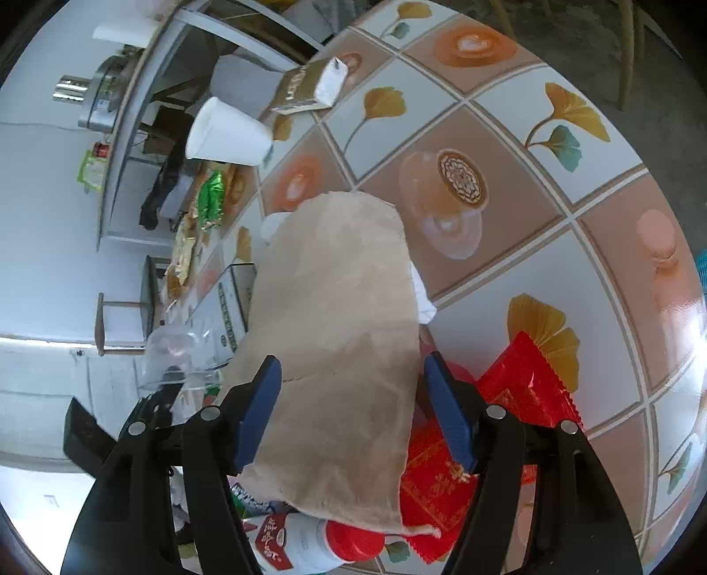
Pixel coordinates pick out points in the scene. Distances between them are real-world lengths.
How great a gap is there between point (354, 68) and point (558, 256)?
240mm

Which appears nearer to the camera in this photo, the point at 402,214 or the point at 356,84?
the point at 402,214

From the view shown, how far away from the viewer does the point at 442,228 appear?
0.14m

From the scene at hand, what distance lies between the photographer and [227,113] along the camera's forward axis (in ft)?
0.69

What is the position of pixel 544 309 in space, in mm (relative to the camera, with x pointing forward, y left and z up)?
(102, -89, -8)

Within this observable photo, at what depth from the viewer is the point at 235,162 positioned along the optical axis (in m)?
0.27

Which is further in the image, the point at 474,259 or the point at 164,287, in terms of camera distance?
the point at 164,287

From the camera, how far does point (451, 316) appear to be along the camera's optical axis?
133mm

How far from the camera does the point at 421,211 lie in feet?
0.49

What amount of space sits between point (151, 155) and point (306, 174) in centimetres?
181.8

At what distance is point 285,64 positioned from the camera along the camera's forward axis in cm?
51.5

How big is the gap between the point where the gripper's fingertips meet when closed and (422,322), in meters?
0.04

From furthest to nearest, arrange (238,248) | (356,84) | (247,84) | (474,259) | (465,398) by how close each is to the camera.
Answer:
(247,84) > (238,248) > (356,84) > (474,259) > (465,398)

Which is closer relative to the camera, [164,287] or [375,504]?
[375,504]

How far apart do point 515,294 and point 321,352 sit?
3.89 inches

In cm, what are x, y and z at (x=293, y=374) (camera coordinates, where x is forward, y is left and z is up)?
(13.7, 3.0, -4.3)

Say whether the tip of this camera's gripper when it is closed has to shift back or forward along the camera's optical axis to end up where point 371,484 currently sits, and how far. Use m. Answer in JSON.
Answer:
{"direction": "back", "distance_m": 0.036}

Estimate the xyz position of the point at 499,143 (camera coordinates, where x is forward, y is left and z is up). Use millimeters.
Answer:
(117, -82, 82)

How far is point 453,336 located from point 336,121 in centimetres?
19.6

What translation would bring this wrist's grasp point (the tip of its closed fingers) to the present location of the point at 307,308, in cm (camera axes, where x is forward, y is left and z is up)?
(1.1, 2.4, 2.8)

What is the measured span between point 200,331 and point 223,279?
3.60 inches

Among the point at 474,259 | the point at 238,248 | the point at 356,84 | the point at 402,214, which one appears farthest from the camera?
the point at 238,248

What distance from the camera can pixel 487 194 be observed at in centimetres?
12.3

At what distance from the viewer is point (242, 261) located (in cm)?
27.7

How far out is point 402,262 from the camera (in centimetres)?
13.4

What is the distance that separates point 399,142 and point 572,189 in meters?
0.11

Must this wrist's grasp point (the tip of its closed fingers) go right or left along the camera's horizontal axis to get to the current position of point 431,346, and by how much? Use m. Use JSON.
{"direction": "right", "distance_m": 0.042}
